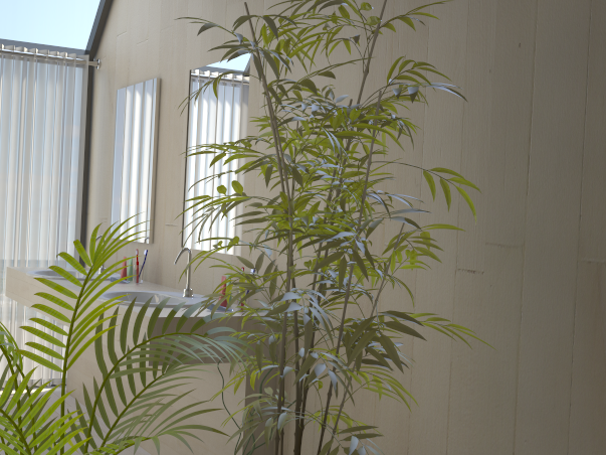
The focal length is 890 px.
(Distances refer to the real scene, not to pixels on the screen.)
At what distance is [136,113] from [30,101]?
2.95 ft

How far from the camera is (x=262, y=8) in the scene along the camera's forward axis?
367 cm

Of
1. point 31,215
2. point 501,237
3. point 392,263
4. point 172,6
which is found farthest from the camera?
point 31,215

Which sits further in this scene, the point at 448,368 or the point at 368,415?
the point at 368,415

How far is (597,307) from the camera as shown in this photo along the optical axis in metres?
2.14

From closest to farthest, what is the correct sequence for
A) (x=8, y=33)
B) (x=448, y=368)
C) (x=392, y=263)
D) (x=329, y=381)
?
1. (x=392, y=263)
2. (x=448, y=368)
3. (x=329, y=381)
4. (x=8, y=33)

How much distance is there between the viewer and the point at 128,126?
4988mm

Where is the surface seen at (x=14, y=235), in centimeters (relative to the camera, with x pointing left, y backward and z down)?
(175, -534, 5)

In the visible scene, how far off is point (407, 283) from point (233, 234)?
4.09 feet

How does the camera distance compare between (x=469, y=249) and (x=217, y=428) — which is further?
(x=217, y=428)

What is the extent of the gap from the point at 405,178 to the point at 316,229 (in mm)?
763

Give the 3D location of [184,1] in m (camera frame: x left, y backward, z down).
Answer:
(0.59, -4.40, -1.12)

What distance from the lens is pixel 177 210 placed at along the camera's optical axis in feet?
14.4

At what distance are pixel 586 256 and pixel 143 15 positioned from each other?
3.39 m

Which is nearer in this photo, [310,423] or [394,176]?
[394,176]

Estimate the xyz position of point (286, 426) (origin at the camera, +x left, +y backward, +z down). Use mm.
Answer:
(62, -3376, 751)

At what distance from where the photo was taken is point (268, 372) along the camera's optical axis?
315cm

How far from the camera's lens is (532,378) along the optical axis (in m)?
2.31

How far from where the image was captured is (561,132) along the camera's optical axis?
88.6 inches

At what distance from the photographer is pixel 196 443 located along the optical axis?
12.3 feet

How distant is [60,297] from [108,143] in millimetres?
1426

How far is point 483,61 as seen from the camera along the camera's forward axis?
2504 mm

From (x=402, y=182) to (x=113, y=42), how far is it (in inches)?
122
